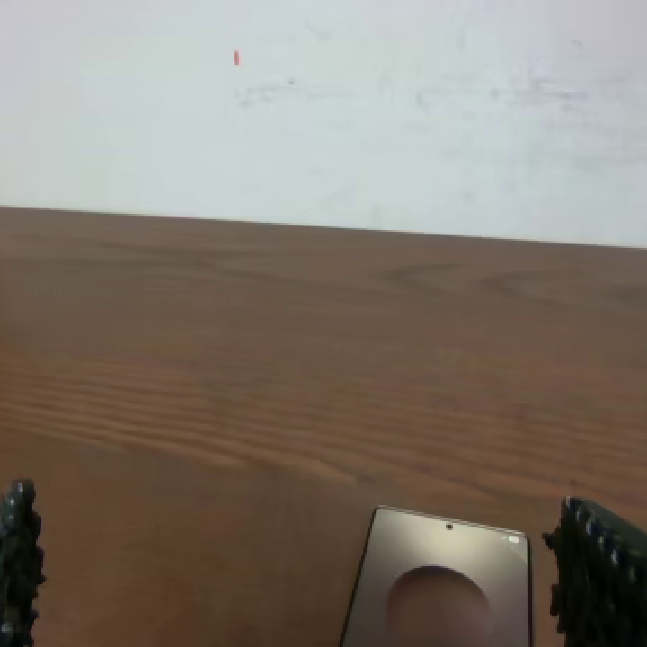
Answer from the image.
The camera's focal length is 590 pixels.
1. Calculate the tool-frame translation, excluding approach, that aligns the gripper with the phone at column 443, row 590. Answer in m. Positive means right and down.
[+0.058, +0.149]
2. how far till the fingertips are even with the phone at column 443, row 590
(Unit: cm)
11.1
